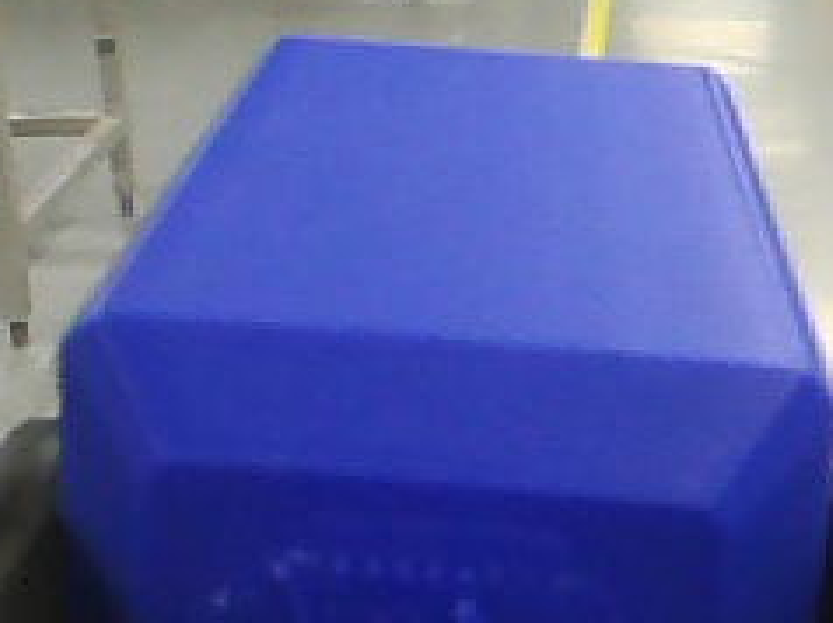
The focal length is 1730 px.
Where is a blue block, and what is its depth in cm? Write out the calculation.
Position in the image: (432, 355)
Edges: (63, 525), (830, 530)
Apparent span = sqrt((830 - 63)^2 + (530 - 525)^2) = 767 px
Physical span ≈ 4.4 cm
Distance = focal length * physical span / apparent span = 1730 * 4.4 / 767 = 9.9 cm
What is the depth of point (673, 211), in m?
0.111
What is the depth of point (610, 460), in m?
0.089
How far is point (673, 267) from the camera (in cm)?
10.3
